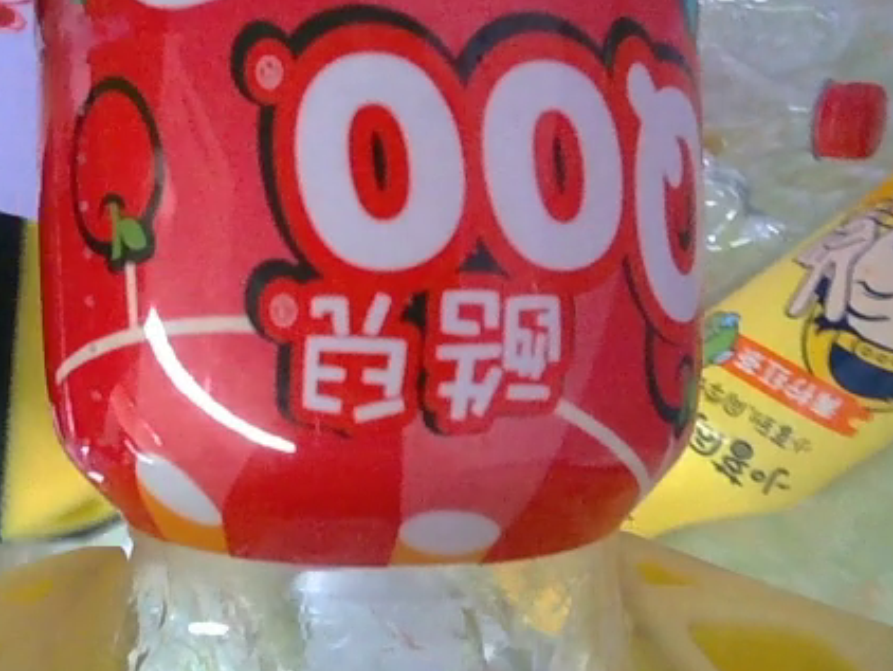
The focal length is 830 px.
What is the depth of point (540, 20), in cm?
6.4
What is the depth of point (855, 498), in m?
0.286
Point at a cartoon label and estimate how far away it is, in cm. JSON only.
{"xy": [373, 204], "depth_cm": 6.2}
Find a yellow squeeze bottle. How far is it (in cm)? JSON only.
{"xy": [866, 331], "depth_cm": 24.5}
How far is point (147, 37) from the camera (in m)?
0.065
